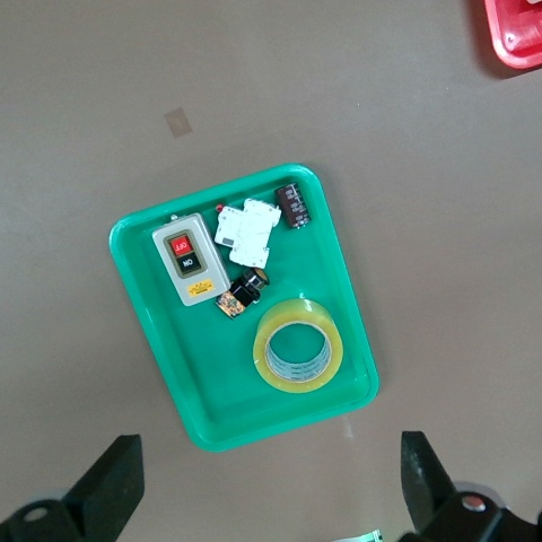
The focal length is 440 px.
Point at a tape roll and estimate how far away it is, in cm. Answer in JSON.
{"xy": [302, 377], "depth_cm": 55.8}
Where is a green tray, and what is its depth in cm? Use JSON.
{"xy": [228, 409], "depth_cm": 60.5}
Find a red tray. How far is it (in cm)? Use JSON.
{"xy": [530, 36], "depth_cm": 51.9}
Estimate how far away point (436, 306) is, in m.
0.592
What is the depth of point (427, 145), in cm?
54.2
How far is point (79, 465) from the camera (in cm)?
61.2
